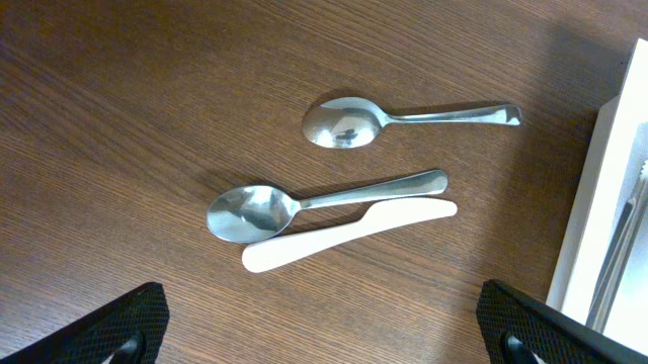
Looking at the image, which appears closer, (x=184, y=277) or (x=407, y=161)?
(x=184, y=277)

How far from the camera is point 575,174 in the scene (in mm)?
286

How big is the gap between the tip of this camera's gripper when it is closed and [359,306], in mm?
171

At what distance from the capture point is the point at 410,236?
26.4cm

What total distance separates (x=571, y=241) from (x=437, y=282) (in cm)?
11.5

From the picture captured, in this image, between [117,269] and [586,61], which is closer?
[117,269]

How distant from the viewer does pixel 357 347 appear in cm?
24.8

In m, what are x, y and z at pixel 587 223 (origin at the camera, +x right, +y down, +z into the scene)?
(0.182, 0.029, 0.226)

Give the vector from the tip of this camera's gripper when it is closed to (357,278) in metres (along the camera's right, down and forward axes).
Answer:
(0.026, 0.041, 0.160)

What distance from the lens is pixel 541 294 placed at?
26.8cm

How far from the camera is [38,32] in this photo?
0.256 m

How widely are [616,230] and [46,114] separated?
467 mm

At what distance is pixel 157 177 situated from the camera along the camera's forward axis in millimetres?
250

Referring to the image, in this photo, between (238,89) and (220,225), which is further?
(238,89)

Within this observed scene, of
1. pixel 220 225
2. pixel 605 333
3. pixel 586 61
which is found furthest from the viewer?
pixel 586 61

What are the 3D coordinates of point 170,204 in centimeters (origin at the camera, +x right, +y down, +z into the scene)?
(-11.7, 1.7, 24.9)

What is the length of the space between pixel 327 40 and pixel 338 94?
4.9 cm

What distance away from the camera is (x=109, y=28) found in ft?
0.861

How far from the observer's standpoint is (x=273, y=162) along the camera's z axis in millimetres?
261

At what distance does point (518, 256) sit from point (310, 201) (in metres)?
0.179

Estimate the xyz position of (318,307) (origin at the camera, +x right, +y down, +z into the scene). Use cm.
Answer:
(-0.5, 9.5, 24.9)

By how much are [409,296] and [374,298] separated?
0.028 metres

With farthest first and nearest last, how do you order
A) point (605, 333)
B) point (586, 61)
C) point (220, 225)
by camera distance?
point (586, 61) > point (605, 333) > point (220, 225)

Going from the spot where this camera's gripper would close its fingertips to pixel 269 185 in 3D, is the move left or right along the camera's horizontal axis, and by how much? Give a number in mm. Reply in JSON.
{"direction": "left", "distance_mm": 42}

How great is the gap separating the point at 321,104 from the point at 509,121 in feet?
0.541

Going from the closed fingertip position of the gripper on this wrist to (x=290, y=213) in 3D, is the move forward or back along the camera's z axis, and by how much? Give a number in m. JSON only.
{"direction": "forward", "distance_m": 0.157}

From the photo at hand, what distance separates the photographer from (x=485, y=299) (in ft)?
0.303
